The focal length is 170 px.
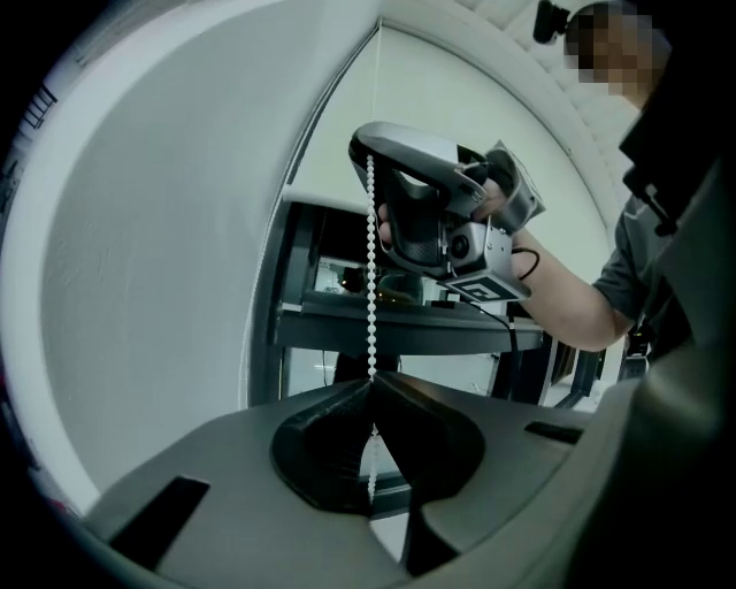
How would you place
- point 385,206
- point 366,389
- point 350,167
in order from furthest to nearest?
point 350,167, point 385,206, point 366,389

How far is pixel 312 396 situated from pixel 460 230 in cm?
13.9

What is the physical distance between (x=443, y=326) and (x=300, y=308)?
11.31 inches

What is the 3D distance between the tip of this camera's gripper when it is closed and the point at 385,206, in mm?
126

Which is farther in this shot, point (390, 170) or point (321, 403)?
point (390, 170)

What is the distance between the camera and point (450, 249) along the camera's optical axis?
0.125 m

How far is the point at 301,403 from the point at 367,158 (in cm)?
15.2

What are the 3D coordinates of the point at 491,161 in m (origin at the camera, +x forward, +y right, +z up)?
(0.103, 0.100, 0.106)

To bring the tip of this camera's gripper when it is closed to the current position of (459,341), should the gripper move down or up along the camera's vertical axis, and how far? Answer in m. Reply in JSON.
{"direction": "down", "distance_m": 0.060}

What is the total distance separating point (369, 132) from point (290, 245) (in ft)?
0.756

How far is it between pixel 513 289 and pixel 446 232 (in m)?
0.070

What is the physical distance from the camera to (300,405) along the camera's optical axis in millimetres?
63

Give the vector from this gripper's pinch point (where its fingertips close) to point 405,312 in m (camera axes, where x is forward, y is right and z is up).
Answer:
(0.223, 0.064, 0.014)

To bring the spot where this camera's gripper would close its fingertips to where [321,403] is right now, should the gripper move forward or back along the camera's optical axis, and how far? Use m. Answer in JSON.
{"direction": "back", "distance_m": 0.044}

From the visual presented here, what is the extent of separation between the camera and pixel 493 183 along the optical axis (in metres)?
0.108

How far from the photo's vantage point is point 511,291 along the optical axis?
0.107 meters

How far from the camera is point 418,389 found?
0.251 feet

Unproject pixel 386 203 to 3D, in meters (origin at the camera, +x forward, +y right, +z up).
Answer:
(0.131, 0.015, 0.072)

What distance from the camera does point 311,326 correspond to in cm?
28.7

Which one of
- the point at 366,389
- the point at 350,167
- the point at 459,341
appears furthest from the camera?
the point at 459,341

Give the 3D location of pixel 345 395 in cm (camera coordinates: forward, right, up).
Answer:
(7.6, -1.1, -5.0)

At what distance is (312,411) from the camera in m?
0.060

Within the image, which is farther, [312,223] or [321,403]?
[312,223]

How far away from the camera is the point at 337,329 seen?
0.978 ft

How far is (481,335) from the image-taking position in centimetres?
38.5

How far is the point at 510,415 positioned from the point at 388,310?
28.2 cm

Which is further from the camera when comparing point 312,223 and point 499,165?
point 312,223
